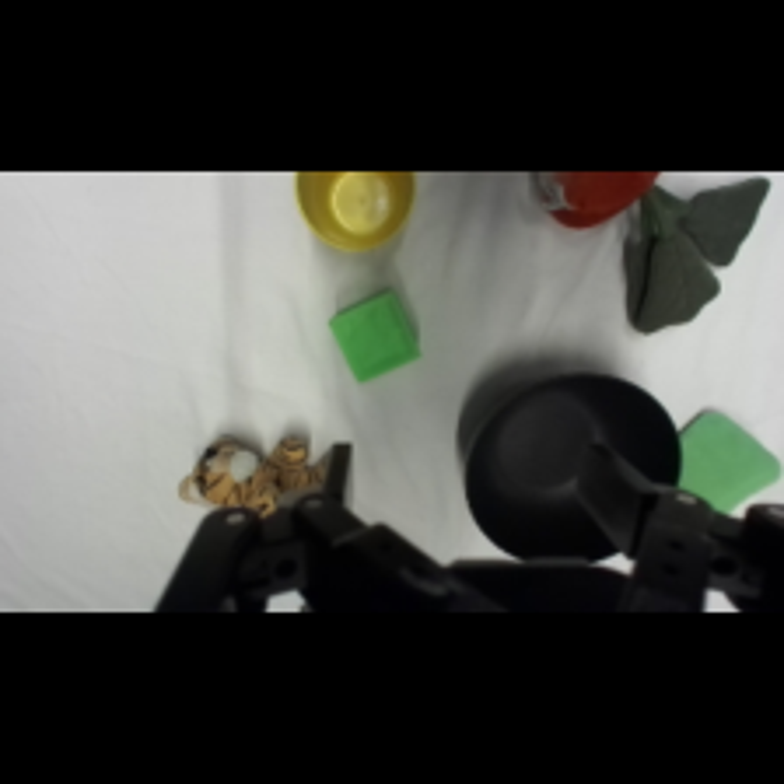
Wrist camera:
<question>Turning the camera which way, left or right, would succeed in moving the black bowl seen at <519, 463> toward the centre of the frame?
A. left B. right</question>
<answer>B.</answer>
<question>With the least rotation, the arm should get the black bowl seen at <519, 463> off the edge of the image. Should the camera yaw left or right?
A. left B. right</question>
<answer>A.</answer>
